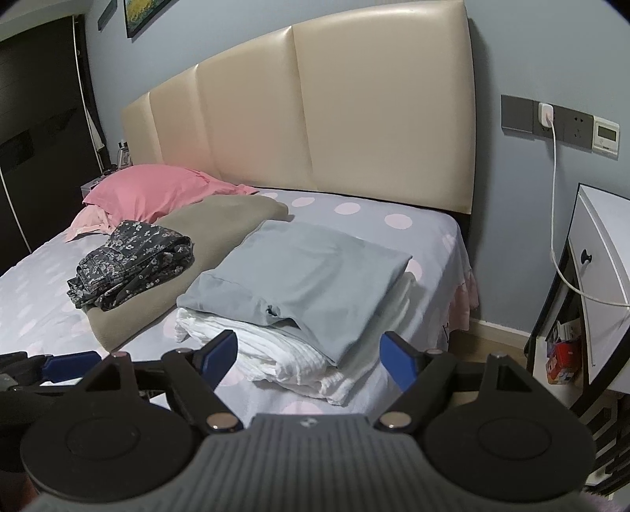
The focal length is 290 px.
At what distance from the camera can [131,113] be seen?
1.319 meters

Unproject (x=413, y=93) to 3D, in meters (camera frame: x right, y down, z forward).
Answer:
(0.260, -0.423, 0.612)

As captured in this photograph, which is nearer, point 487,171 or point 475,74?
point 475,74

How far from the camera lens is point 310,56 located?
0.690 meters

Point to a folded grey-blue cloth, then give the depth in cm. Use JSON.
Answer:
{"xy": [299, 279], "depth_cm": 43.1}

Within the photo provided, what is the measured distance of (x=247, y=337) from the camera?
35.5cm

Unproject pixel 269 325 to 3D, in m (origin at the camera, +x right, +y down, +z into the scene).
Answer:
(-0.051, 0.078, 0.366)

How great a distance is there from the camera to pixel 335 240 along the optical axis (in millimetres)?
504

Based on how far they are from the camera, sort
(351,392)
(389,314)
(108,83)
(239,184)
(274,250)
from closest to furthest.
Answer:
1. (351,392)
2. (389,314)
3. (274,250)
4. (239,184)
5. (108,83)

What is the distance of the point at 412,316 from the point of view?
456mm

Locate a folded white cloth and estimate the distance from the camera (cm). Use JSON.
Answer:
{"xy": [275, 350], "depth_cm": 33.4}

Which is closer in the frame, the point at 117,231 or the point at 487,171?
the point at 117,231

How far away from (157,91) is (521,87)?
1.459m

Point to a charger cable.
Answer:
(553, 189)

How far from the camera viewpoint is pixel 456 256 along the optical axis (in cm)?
65.0

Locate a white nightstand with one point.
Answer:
(602,283)

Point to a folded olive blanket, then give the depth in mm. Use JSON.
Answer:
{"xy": [197, 252], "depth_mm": 590}

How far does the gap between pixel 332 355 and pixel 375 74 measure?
2.234 feet

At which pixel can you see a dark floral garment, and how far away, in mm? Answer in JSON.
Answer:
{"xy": [134, 268], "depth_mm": 493}

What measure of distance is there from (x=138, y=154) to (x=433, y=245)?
5.567 feet

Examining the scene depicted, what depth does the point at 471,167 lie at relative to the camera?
0.659m

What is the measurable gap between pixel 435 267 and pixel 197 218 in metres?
0.569

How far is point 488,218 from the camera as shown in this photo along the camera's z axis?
2.510 ft
